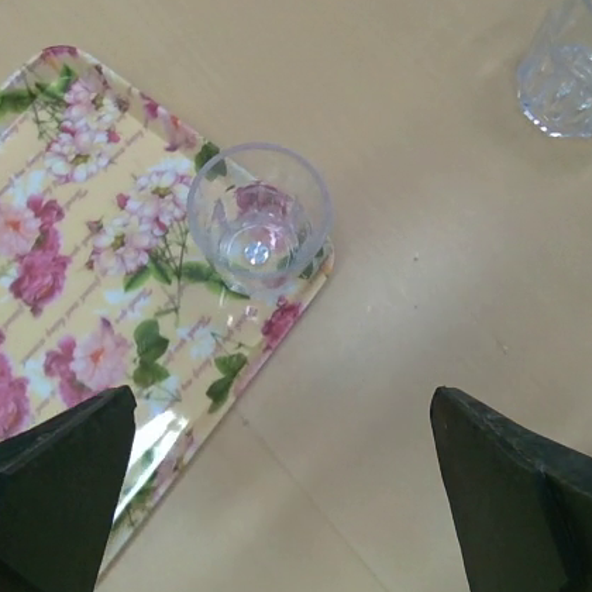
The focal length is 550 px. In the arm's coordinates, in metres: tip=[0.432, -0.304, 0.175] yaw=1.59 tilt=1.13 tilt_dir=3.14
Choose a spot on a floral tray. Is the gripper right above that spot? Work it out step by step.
Floral tray: pixel (33, 275)
Where the gripper would land: (280, 434)
Offset right in the image: about -0.136 m
Offset up in the image: about 0.086 m
Image right, in the arm's axes = (cos(yaw), sin(yaw)) = (cos(1.59), sin(1.59)) = (-0.019, 1.000)
Image up, in the arm's axes = (-sin(yaw), cos(yaw)) = (-1.000, -0.019)
Move = offset right * image right + offset up * image up = -0.136 * (-0.019, 1.000) + 0.086 * (-1.000, -0.019) = (-0.083, -0.138) m
New position = tip + move = (0.432, -0.304) + (-0.083, -0.138) = (0.349, -0.442) m
Length of the move = sqrt((-0.083)^2 + (-0.138)^2) = 0.161 m
Lined up (within 0.02 m)? 0.161 >= 0.02, so no
